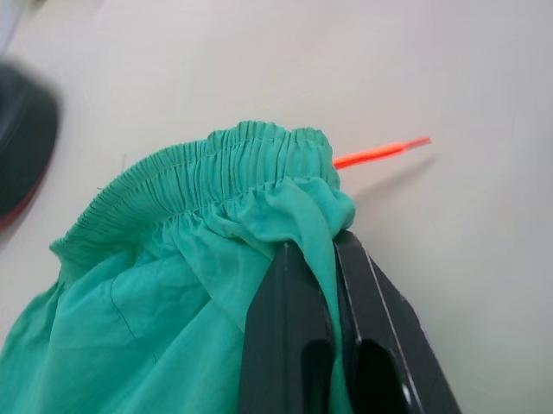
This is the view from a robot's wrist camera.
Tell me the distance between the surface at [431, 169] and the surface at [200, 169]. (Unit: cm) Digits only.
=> 8.7
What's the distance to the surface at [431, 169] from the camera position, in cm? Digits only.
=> 13.1
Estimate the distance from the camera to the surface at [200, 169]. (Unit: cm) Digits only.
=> 11.3
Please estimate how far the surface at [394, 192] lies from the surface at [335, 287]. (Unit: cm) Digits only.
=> 8.0
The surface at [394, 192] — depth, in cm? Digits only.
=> 13.5
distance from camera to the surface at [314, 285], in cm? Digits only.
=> 6.5
